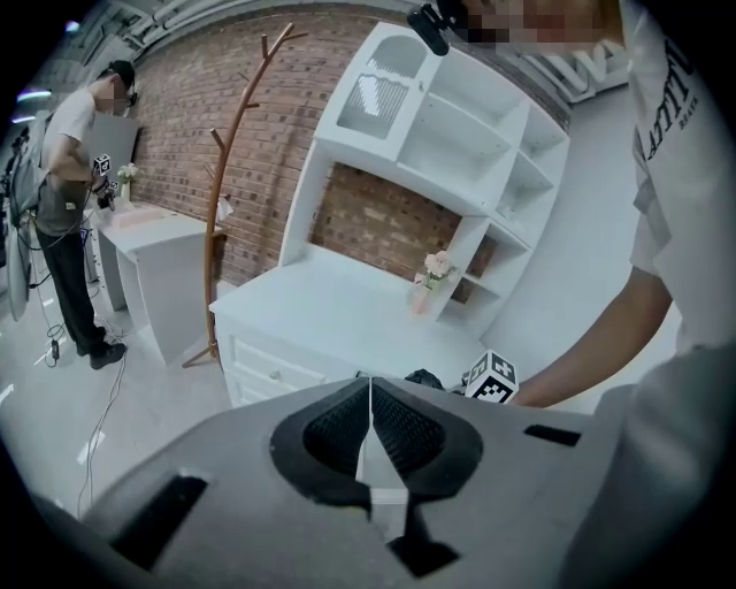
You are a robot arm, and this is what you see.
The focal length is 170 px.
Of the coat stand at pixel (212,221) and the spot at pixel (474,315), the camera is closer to the coat stand at pixel (212,221).
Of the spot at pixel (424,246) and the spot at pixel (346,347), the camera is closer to the spot at pixel (346,347).
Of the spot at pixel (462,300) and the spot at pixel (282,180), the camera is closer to the spot at pixel (282,180).
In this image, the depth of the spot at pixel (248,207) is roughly 82.3 cm.
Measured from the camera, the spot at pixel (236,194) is 79.0 cm away.
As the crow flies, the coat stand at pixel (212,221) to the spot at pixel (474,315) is 123.9 cm.
